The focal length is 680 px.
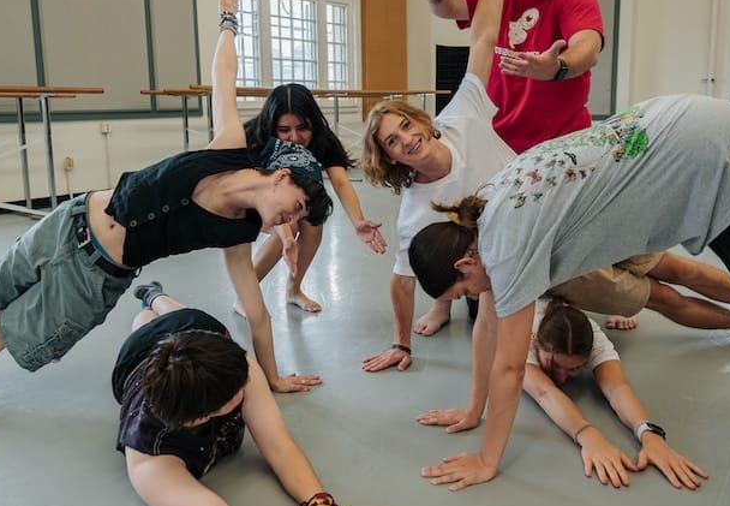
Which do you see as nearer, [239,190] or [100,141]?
[239,190]

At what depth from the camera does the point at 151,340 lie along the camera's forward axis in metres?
1.64

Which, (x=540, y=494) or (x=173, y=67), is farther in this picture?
(x=173, y=67)

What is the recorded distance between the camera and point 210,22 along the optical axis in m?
7.03

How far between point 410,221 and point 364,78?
762cm

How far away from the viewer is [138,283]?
3.10 metres

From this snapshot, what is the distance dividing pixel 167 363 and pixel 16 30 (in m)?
5.24

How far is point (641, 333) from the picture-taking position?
2408 millimetres

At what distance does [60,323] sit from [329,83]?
780 cm

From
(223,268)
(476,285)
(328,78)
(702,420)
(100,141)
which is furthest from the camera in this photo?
(328,78)

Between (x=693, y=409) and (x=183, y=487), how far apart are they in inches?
51.3

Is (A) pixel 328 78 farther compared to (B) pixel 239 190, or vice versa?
(A) pixel 328 78

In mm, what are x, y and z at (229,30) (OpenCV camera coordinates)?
(-437, -719, 2205)

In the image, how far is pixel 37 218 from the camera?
5222mm

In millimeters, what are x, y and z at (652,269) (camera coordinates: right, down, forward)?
(974, 57, 2279)

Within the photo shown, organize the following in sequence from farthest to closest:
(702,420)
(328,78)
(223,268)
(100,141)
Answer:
(328,78) > (100,141) > (223,268) > (702,420)

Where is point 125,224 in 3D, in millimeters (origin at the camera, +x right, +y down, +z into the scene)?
(-630, -76, 1793)

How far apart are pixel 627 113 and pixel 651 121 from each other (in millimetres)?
89

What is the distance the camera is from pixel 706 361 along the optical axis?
6.92 feet

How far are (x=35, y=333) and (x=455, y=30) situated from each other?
8915 mm

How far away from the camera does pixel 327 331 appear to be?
8.33ft

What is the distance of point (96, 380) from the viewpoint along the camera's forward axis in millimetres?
2075

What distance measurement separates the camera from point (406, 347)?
87.1 inches
